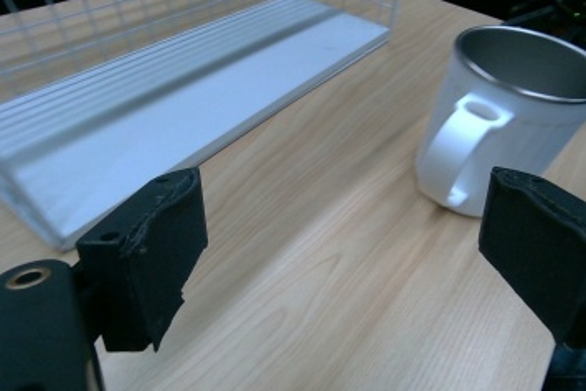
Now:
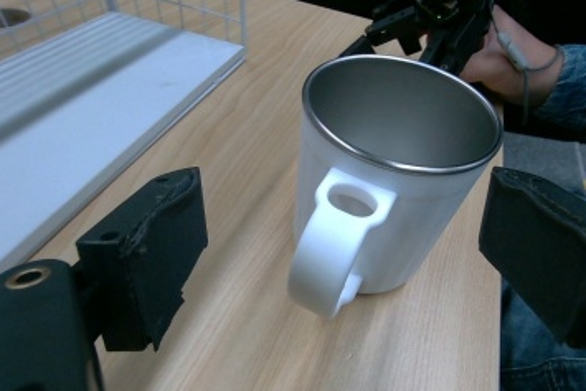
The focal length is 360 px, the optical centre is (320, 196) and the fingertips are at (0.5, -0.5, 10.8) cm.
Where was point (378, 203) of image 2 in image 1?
[500, 116]
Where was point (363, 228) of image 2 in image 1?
[485, 128]
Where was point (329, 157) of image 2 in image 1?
[468, 85]
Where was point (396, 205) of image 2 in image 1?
[513, 124]
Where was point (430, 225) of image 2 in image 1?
[536, 150]
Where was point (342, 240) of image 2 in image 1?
[466, 134]
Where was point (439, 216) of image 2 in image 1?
[546, 145]
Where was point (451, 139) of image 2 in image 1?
[566, 81]
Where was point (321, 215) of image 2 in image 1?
[456, 116]
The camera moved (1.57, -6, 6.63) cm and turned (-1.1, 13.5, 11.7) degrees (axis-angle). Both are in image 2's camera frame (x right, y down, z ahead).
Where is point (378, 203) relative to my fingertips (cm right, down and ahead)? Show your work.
In image 1: (500, 116)
Lens distortion: small
Corrected for the turn = (500, 116) rotated by (1.1, -13.5, -11.7) degrees = (386, 91)
Parallax in y = 91 - 203 = -112 px
Pixels from centre = 91 - 196 = -105 px
Depth = (focal length * move down - pixels from centre * move ahead) / parallax = (360 * (-6) - (-105) * 6.63) / (-112) = (-2160 - (-696.15)) / (-112) = -1463.85 / (-112) = 13.1 cm
Right of the camera = (x - centre x) * depth / focal length = (378 - 320) * 13.1 / 360 = 2.1 cm
Down from the camera = (y - centre y) * depth / focal length = (203 - 196) * 13.1 / 360 = 0.3 cm
Offset = (right, down, depth) - fingertips = (2.1, 0.3, 13.1) - (0.5, -0.5, 10.8) = (1.6, 0.8, 2.3) cm
Between the fingers? no
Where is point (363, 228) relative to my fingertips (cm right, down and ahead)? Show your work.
In image 1: (485, 128)
Lens distortion: small
Corrected for the turn = (485, 128) rotated by (1.1, -13.5, -11.7) degrees = (376, 104)
Parallax in y = 104 - 228 = -124 px
Pixels from centre = 104 - 196 = -92 px
Depth = (focal length * move down - pixels from centre * move ahead) / parallax = (360 * (-6) - (-92) * 6.63) / (-124) = (-2160 - (-609.96)) / (-124) = -1550.04 / (-124) = 12.5 cm
Right of the camera = (x - centre x) * depth / focal length = (363 - 320) * 12.5 / 360 = 1.5 cm
Down from the camera = (y - centre y) * depth / focal length = (228 - 196) * 12.5 / 360 = 1.1 cm
Offset = (right, down, depth) - fingertips = (1.5, 1.1, 12.5) - (0.5, -0.5, 10.8) = (1.0, 1.6, 1.7) cm
Between the fingers? no
